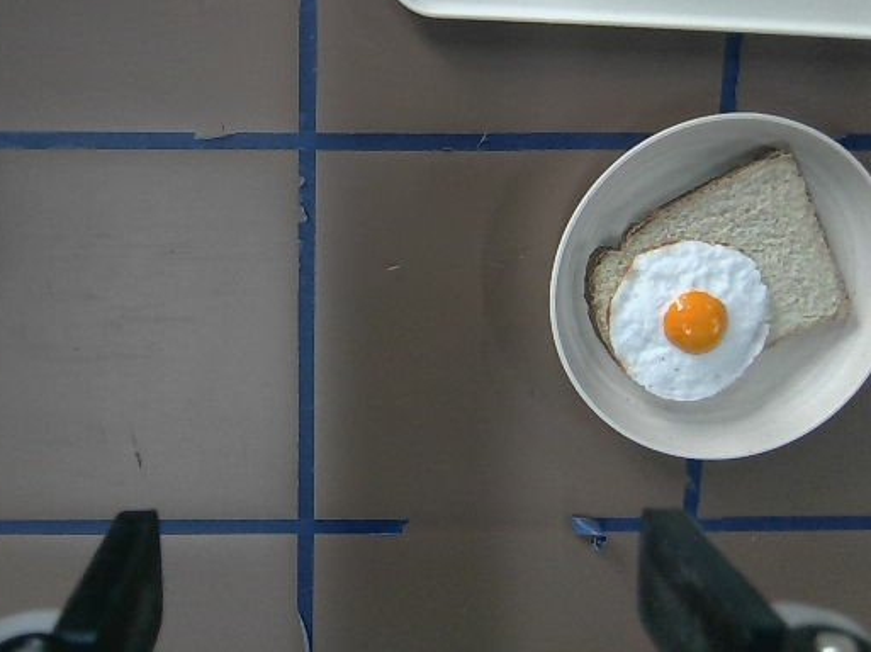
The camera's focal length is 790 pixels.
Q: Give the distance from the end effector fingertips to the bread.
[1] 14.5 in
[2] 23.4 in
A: [1]
